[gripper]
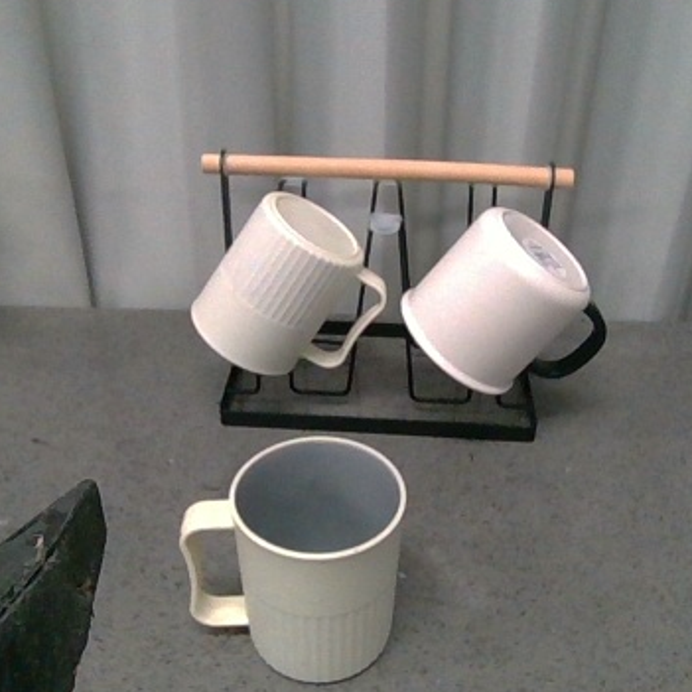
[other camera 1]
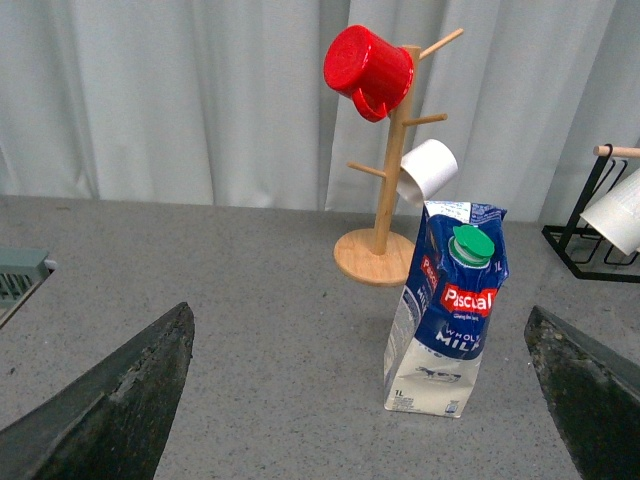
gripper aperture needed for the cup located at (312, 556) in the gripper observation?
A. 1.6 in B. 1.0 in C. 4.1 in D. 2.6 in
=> C
